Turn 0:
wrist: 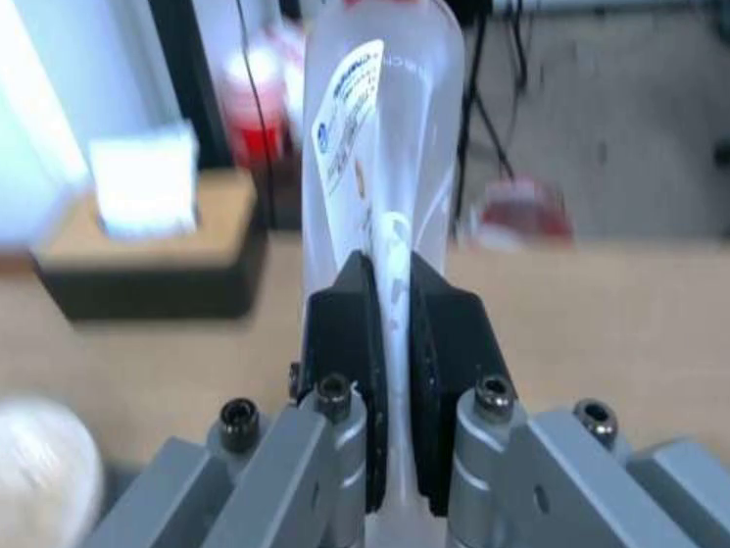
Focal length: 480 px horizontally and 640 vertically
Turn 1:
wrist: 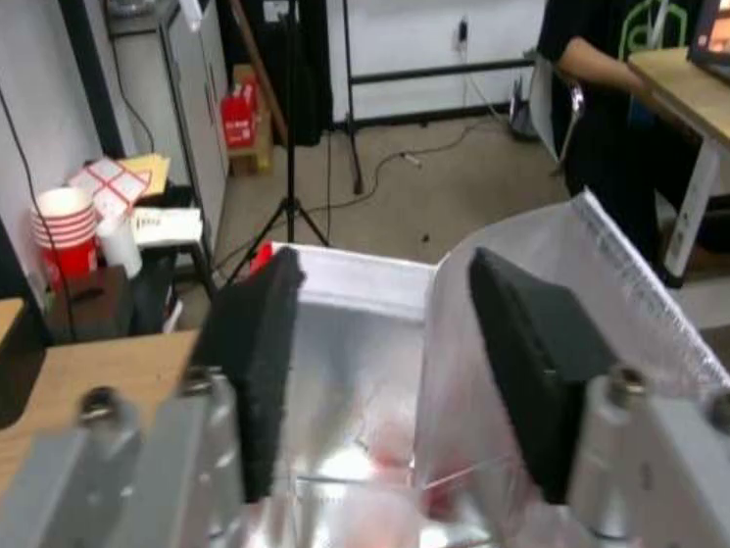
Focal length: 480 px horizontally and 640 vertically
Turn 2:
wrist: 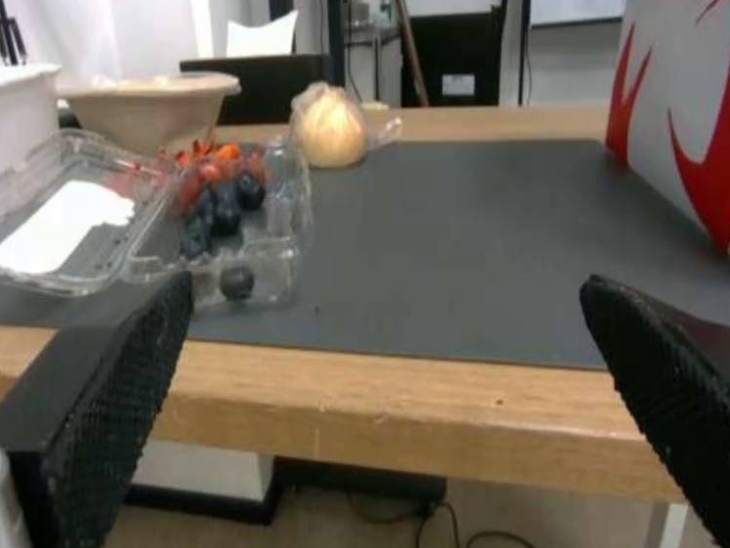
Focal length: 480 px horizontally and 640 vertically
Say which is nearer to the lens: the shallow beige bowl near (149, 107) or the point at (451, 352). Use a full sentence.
Between the shallow beige bowl near (149, 107) and the point at (451, 352), the one closer to the camera is the point at (451, 352).
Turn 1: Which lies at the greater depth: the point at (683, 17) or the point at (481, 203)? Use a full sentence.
Comparing the point at (481, 203) and the point at (683, 17), the more distant object is the point at (481, 203).
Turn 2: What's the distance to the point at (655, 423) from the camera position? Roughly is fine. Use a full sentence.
The distance between the lens and the point at (655, 423) is 10 centimeters.
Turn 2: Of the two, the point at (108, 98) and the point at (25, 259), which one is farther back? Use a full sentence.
Of the point at (108, 98) and the point at (25, 259), the more remote from the camera is the point at (108, 98).
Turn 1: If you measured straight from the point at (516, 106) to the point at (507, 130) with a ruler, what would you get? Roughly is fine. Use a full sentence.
The 3D distance between the point at (516, 106) and the point at (507, 130) comes to 12 centimeters.
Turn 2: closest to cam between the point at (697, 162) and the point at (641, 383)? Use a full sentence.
Between the point at (697, 162) and the point at (641, 383), the lens is nearest to the point at (641, 383).
